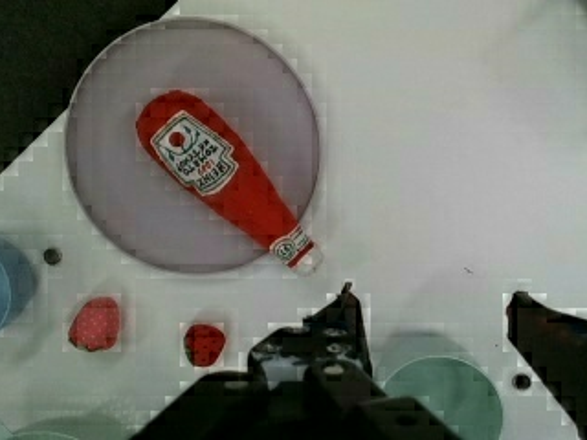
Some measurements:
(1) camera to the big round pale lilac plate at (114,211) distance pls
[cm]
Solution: 54.9 centimetres.
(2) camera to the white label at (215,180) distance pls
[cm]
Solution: 51.4 centimetres.
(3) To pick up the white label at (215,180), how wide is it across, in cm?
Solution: 7.2 centimetres.
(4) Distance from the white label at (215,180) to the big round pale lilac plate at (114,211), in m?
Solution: 0.114 metres.
